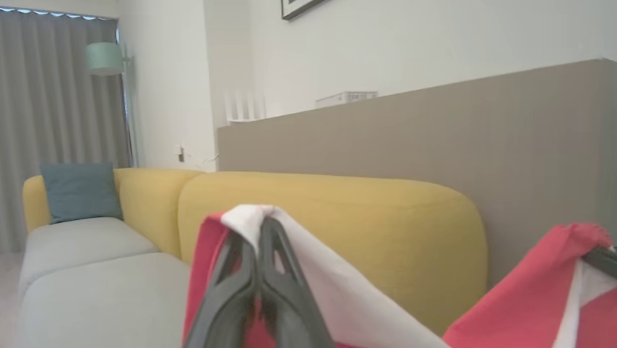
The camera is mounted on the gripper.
(1) Checking: how far is the white waistband @ (370, 314) from my camera right now?
(a) 0.01 m (b) 0.03 m (c) 0.12 m (d) 0.06 m
Solution: (c)
(2) Checking: how far is the surface at (87, 178) from my camera right now?
(a) 4.37 m (b) 2.28 m (c) 8.39 m
Solution: (b)
(3) Checking: how far is the surface at (306, 55) from my camera right now?
(a) 1.65 m (b) 2.67 m (c) 4.32 m (d) 6.99 m
Solution: (a)
(4) Checking: how far is the surface at (133, 70) from my camera right now?
(a) 3.00 m (b) 1.06 m (c) 1.78 m (d) 0.63 m
Solution: (a)
